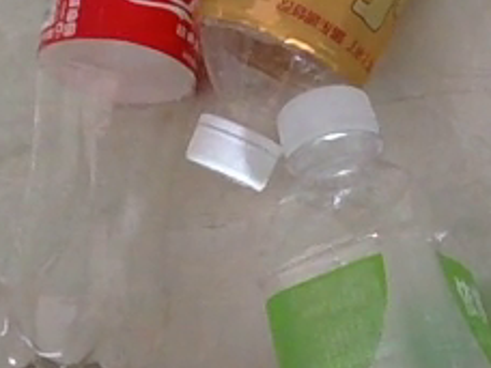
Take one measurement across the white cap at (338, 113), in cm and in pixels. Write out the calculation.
True span ≈ 3.1 cm
Endpoints: (279, 127), (371, 106)
Apparent span = √((371 − 279)² + (127 − 106)²) = 94 px
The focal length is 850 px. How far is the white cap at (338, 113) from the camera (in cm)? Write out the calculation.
Depth = focal length × true span / apparent span = 850 × 3.1 / 94 = 28.0 cm
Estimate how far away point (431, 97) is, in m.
0.298
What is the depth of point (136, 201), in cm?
34.9
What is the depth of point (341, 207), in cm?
25.0
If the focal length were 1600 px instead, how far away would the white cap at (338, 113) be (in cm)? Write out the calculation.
Depth = focal length × true span / apparent span = 1600 × 3.1 / 94 = 52.8 cm
